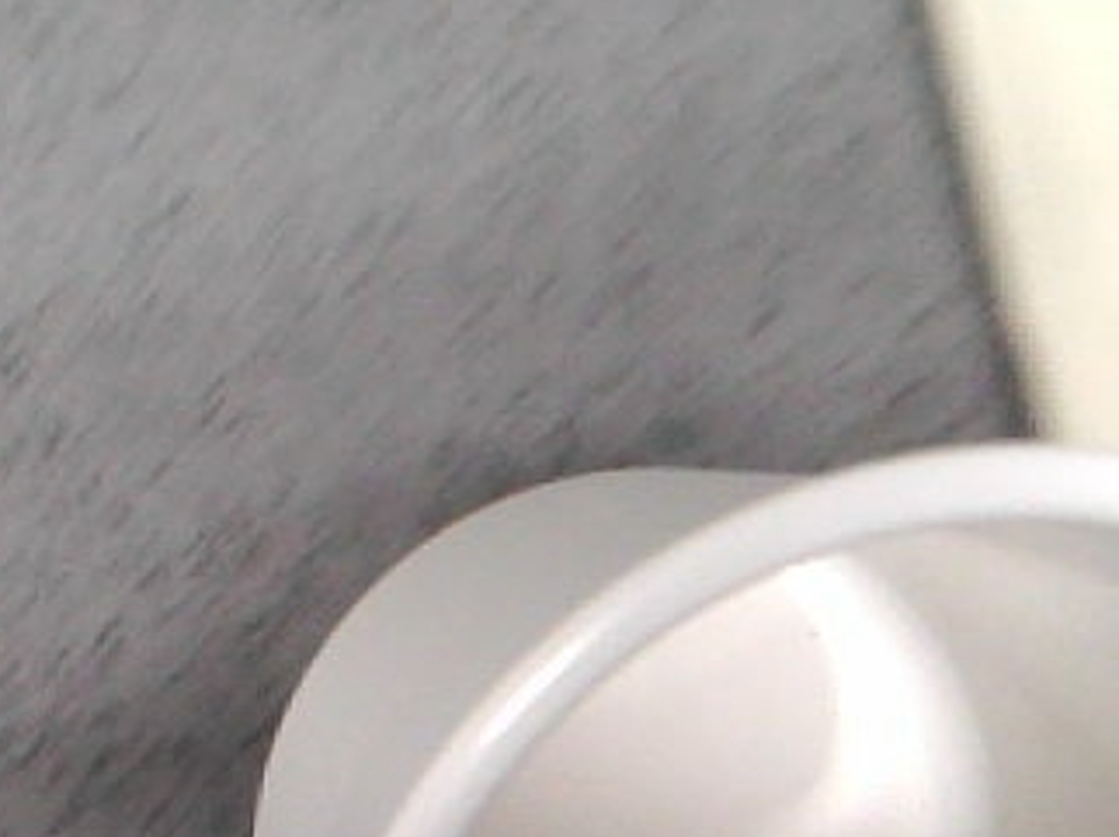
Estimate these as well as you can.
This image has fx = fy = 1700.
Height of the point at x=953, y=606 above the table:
73 mm
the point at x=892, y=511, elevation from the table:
145 mm
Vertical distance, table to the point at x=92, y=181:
0 mm
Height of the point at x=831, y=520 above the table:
146 mm
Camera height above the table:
256 mm
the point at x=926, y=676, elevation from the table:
62 mm
